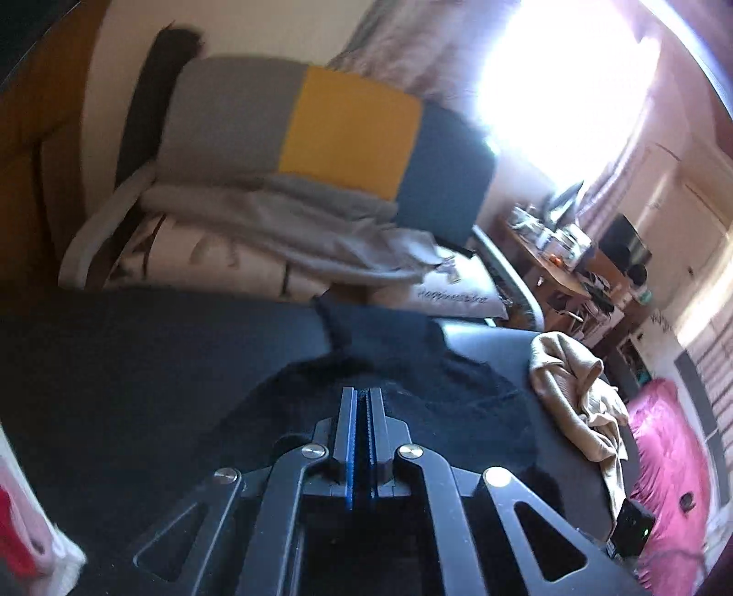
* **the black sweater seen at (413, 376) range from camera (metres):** 0.381
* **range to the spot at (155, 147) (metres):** 0.551
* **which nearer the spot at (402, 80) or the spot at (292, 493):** spot at (292, 493)
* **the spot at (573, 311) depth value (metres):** 1.279
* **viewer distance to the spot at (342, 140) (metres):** 0.697
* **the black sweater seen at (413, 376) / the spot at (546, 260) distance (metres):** 1.251
